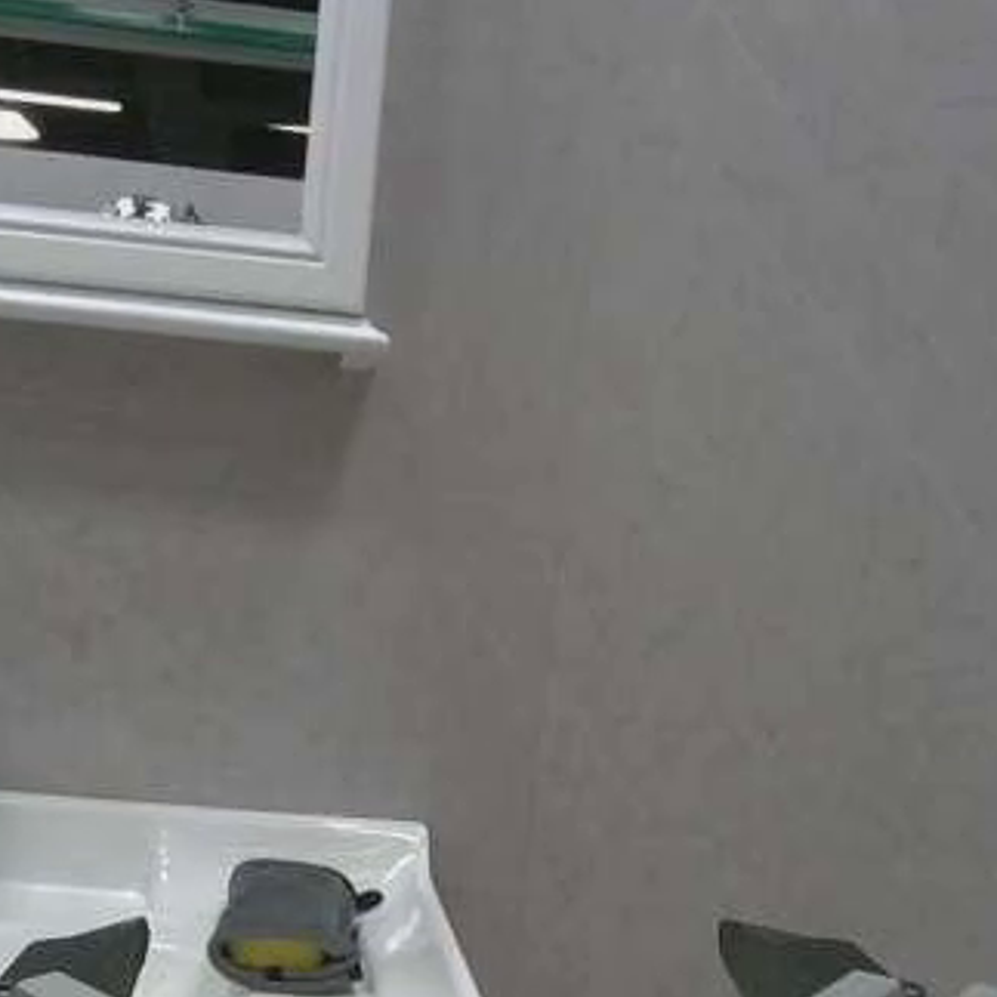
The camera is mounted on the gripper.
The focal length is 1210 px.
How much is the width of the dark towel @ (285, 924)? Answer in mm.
99 millimeters
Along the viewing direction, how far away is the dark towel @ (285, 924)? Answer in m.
0.812 meters
